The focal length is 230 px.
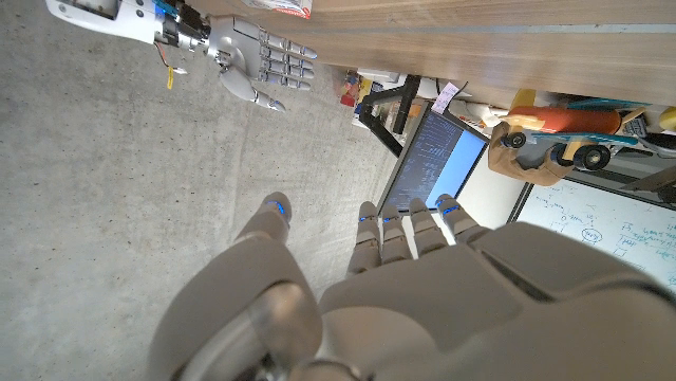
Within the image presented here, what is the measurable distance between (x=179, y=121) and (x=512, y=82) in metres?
0.96

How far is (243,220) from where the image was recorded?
110.5 centimetres

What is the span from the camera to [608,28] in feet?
0.88

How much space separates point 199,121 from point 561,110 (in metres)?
1.07

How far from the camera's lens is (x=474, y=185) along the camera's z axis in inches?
76.96

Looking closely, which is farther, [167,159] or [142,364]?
[142,364]

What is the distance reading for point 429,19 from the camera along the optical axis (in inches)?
14.49

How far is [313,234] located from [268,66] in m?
1.15

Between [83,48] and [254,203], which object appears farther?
[254,203]

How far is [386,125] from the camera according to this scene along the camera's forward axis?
3.857ft

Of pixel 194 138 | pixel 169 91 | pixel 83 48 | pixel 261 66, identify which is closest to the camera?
pixel 261 66

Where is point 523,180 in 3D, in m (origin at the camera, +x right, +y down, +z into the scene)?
(1.232, -0.134, 1.566)

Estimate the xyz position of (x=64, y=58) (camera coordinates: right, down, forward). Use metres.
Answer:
(-0.676, -0.325, 0.578)

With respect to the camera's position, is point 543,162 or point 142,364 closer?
point 142,364

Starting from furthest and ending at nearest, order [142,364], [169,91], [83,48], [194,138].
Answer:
[142,364]
[194,138]
[169,91]
[83,48]

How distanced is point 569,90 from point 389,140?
1.874ft

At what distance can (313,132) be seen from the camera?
47.96 inches

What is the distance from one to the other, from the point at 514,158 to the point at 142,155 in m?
2.01

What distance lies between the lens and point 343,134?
1.40m

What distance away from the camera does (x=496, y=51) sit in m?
0.40

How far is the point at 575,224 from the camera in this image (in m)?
1.53

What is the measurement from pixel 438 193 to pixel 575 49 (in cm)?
70.8

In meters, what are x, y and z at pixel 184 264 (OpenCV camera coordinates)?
(-0.640, 0.234, 0.968)
